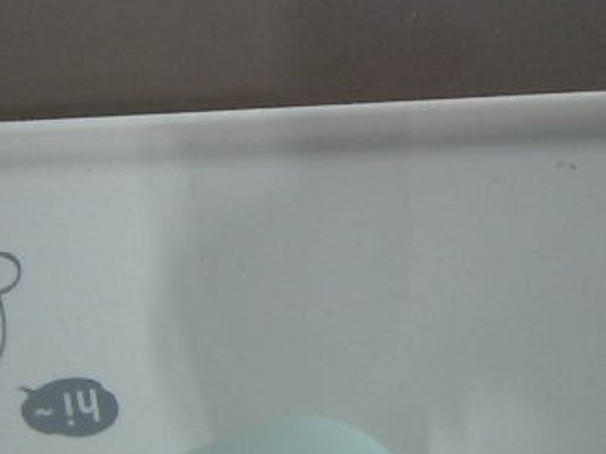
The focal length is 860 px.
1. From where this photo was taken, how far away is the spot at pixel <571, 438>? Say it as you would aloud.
Two hundred twenty-three millimetres
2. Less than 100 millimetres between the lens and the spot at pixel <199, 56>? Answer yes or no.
No
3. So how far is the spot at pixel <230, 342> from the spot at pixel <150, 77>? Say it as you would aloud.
Seventy-nine millimetres
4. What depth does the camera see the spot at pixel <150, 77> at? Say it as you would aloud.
Two hundred forty-nine millimetres
